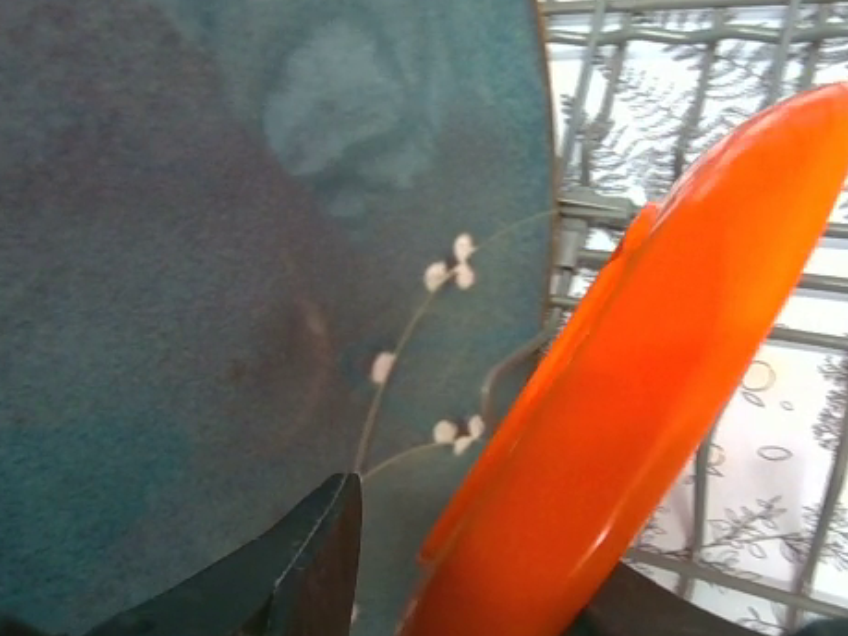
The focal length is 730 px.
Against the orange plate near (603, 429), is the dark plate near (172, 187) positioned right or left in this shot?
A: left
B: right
A
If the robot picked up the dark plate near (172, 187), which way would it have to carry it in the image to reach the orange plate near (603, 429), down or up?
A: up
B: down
B
